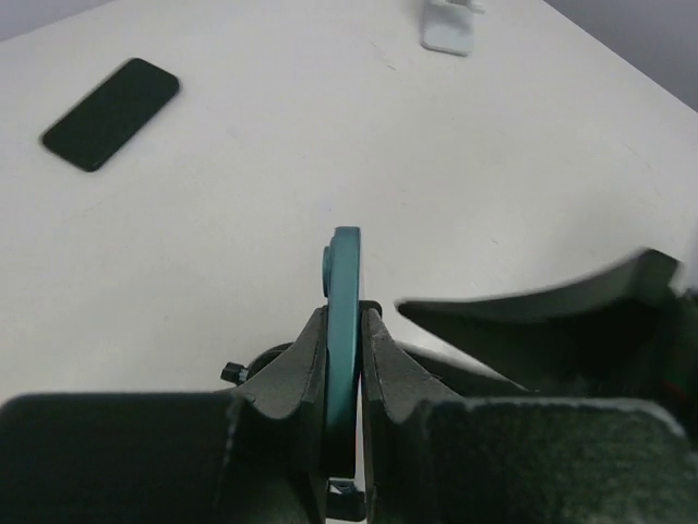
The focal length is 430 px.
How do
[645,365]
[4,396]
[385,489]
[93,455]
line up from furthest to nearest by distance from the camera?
[4,396]
[645,365]
[385,489]
[93,455]

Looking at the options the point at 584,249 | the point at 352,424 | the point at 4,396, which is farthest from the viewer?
the point at 584,249

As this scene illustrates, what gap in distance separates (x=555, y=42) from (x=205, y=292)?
0.534 m

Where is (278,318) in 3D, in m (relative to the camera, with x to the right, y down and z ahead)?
(-0.064, 0.043, 0.377)

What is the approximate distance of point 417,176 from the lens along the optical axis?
0.449 meters

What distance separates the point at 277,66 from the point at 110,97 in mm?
182

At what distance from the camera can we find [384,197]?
435mm

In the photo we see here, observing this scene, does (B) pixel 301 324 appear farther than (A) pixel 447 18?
No

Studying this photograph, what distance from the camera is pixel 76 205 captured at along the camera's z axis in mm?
401

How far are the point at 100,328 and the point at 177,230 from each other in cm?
10.7

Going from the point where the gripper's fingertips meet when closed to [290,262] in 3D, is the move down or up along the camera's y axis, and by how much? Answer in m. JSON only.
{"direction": "up", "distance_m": 0.023}

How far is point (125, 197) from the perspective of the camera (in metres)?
0.409

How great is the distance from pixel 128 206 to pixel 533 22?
21.70 inches

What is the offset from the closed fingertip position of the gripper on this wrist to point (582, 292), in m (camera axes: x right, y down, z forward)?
(0.084, -0.009, 0.002)

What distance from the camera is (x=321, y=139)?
1.498 ft

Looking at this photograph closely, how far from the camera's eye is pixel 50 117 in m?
0.436

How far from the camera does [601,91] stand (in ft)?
1.718

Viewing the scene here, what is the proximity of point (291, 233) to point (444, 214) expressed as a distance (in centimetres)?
15.4

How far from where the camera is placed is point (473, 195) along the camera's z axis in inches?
17.56

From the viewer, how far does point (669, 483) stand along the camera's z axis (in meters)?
0.030

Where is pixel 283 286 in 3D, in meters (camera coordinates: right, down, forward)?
(-0.062, 0.016, 0.389)

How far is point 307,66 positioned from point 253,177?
16.4cm

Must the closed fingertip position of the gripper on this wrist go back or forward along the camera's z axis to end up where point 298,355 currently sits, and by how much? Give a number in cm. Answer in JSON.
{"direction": "back", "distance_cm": 4.9}

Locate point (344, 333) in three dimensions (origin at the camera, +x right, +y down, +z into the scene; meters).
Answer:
(-0.002, 0.016, 0.109)

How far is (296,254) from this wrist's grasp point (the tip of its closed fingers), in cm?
26.0

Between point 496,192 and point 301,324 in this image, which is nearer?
point 301,324
